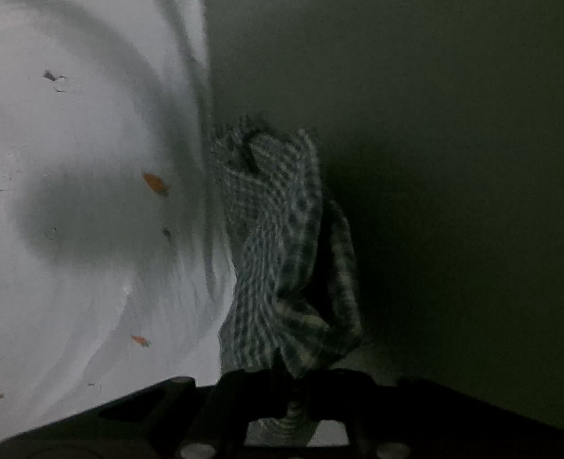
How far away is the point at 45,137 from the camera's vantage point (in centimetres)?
44.3

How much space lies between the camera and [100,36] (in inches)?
16.42

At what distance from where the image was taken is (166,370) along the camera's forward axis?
0.83m

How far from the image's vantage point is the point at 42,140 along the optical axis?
441 mm

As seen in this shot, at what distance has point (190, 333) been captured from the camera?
816mm

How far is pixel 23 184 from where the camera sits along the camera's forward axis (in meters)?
0.45

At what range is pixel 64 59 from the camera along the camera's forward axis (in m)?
0.40

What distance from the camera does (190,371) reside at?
88.1 cm

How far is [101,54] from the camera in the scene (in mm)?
436
